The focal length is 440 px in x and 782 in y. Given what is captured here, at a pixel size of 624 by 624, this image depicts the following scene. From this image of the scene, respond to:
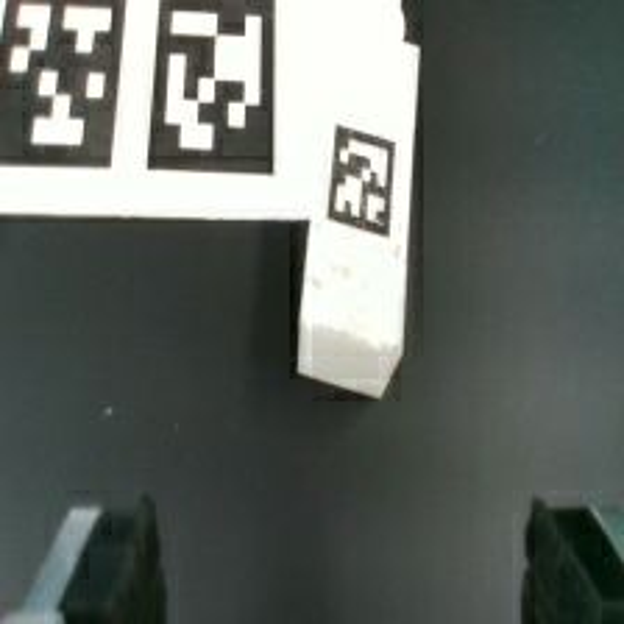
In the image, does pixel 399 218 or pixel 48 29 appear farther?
pixel 48 29

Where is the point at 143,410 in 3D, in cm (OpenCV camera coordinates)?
(-5.9, 2.0, 14.9)

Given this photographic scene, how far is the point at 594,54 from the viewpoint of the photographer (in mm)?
193

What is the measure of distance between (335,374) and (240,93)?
0.077 metres

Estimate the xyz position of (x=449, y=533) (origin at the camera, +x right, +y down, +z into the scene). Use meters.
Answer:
(0.044, 0.043, 0.147)

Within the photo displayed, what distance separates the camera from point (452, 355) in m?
0.160

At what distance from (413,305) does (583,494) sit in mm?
68

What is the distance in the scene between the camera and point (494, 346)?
0.162 meters

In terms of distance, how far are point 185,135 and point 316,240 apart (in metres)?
0.069

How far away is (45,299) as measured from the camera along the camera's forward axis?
15.5cm

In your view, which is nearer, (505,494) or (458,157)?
(505,494)

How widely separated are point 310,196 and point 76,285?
0.283ft

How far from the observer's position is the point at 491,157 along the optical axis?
17.9 centimetres

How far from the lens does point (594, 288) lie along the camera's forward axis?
169 mm

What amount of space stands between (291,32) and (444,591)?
0.135 m

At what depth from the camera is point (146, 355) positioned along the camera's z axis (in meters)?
0.153

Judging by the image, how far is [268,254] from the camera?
0.538 feet

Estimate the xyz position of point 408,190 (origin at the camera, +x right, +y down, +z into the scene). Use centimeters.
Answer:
(2.9, -2.1, 13.9)

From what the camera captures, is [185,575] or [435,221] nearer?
[185,575]

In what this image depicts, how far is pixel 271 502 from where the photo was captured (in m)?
0.146

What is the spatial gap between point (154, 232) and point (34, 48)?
0.069 metres
